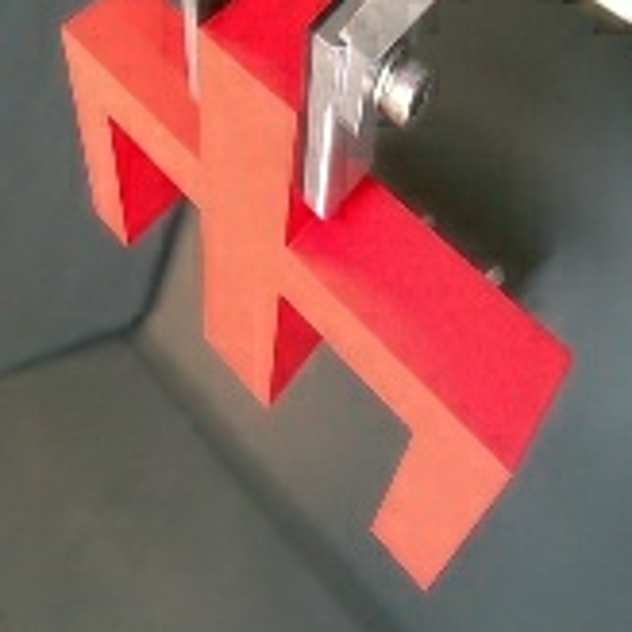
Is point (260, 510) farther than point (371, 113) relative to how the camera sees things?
Yes

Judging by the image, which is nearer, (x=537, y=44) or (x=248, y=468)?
(x=537, y=44)

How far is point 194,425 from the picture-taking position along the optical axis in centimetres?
51.6

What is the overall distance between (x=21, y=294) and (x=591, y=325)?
44.5 cm

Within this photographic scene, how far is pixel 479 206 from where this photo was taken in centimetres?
39.8

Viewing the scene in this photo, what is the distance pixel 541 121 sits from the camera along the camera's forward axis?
377 mm

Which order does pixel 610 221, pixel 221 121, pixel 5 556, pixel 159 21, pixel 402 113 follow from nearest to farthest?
1. pixel 402 113
2. pixel 221 121
3. pixel 159 21
4. pixel 610 221
5. pixel 5 556

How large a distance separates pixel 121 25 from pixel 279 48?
7.3 cm

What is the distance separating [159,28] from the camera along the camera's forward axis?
169 mm

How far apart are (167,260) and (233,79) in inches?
16.55

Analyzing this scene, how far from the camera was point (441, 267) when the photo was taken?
0.451 feet

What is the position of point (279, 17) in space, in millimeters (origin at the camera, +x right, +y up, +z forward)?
(-8, 48, 126)

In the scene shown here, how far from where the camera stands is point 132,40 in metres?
0.167

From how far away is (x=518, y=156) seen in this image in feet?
1.262

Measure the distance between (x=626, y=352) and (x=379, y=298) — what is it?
28.9cm

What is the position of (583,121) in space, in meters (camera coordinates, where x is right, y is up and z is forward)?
(0.156, 0.086, 0.366)

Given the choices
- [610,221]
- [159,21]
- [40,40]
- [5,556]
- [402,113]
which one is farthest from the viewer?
[5,556]

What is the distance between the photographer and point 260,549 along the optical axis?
476 mm

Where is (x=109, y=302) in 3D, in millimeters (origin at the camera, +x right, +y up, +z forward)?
(-186, 9, 526)

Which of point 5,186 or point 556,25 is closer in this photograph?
point 556,25

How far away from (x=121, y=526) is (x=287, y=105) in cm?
42.6

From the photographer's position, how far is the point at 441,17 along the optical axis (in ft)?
1.304
